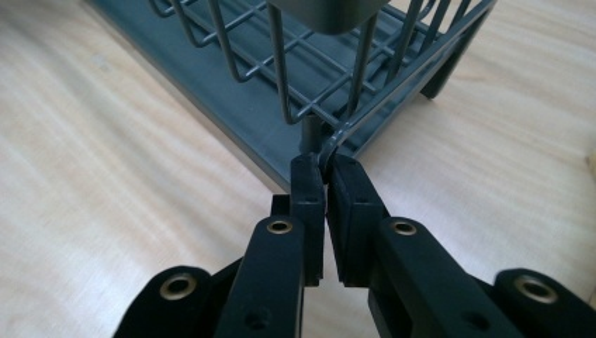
The photo places the spot at 262,78 at a depth of 160 mm.
The photo places the spot at 96,288 at a depth of 126 mm.
The photo places the spot at 474,262 at a depth of 125 mm.
The photo places the spot at 315,197 at a depth of 76 mm.
